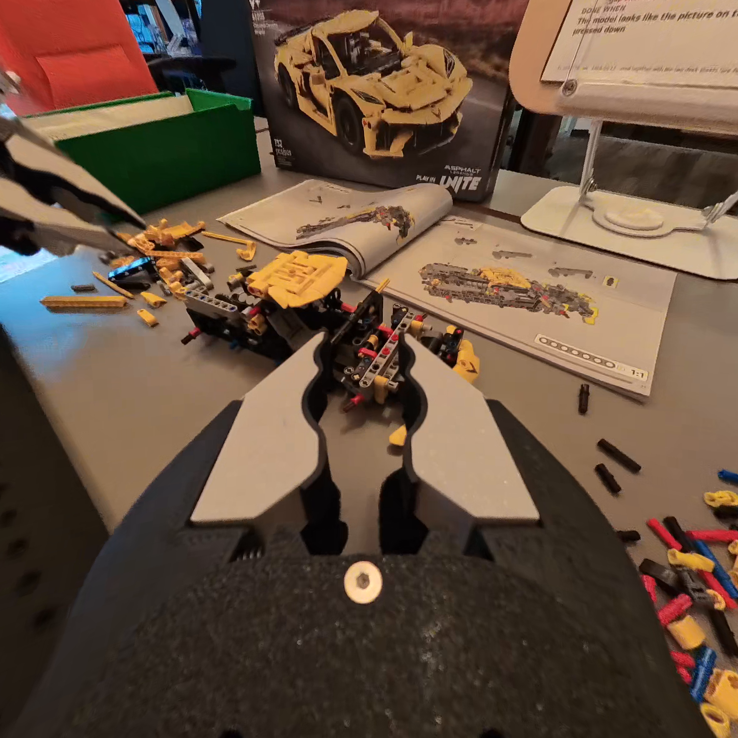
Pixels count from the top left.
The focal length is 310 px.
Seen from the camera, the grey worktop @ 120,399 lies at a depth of 23.6 cm.
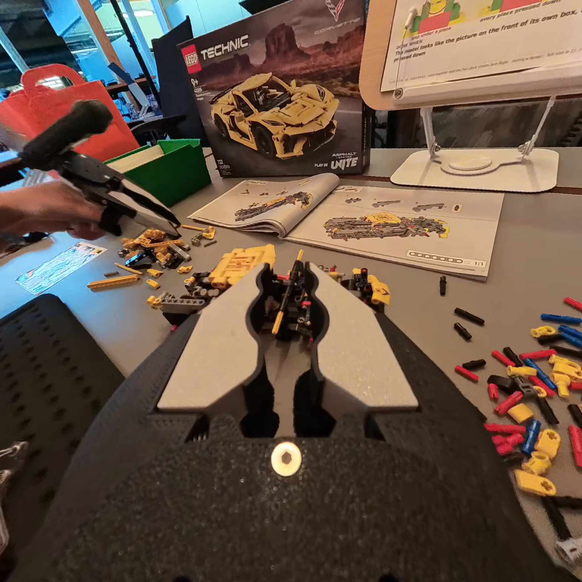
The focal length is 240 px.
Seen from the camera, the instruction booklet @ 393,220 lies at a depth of 35.9 cm.
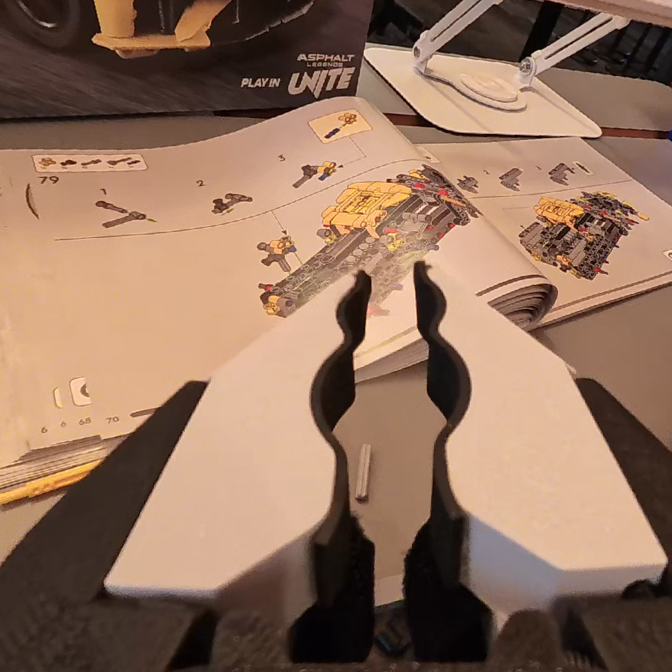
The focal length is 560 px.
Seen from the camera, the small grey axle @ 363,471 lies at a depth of 21.6 cm.
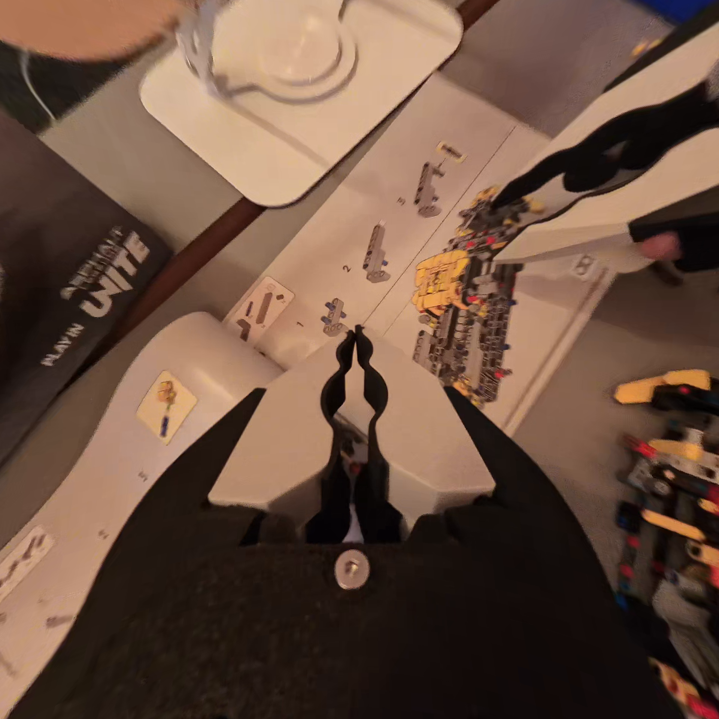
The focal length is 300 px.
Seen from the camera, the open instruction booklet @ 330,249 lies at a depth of 21.0 cm.
